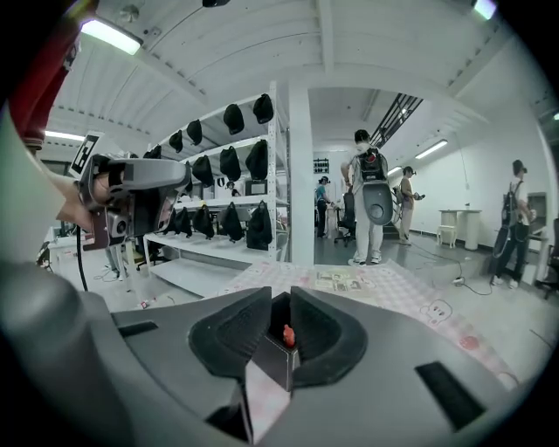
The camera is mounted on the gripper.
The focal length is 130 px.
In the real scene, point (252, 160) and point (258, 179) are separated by fourteen centimetres, point to point.
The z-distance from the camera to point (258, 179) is eighty-seven centimetres.
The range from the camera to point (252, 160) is seventy-eight centimetres.
